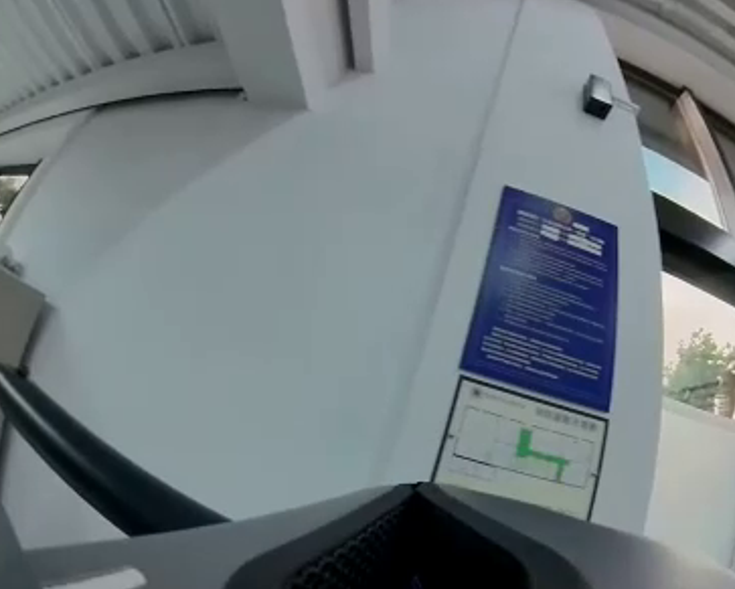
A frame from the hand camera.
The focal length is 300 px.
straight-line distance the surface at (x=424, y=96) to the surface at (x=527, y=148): 373 mm
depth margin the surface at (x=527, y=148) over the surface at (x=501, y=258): 141 mm
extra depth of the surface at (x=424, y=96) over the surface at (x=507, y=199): 233 mm
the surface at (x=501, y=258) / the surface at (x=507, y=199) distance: 168 mm
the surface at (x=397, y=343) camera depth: 552 mm
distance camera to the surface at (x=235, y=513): 463 mm
